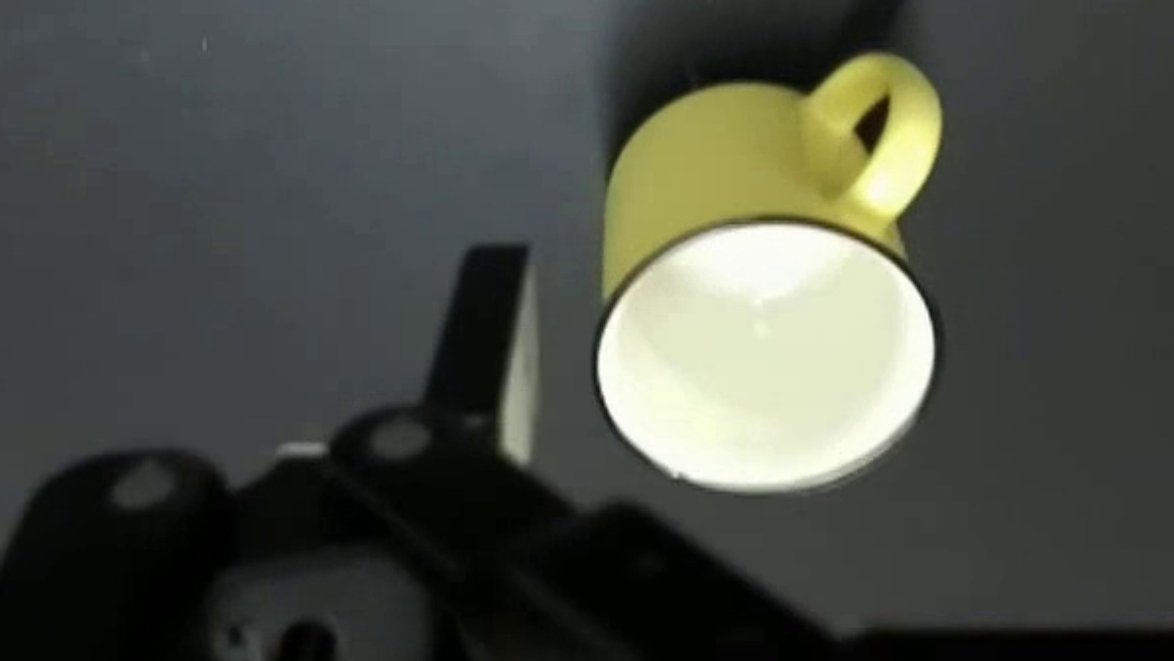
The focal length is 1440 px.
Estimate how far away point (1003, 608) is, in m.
0.58
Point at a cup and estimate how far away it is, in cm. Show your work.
Position in the image: (771, 333)
Edges: (764, 493), (771, 85)
Apparent span = sqrt((771 - 764)^2 + (493 - 85)^2) = 408 px
Actual span ≈ 11.8 cm
Distance from the camera = focal length * actual span / apparent span = 1440 * 11.8 / 408 = 41.6 cm
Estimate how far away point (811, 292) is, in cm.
38.2
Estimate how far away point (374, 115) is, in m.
0.45
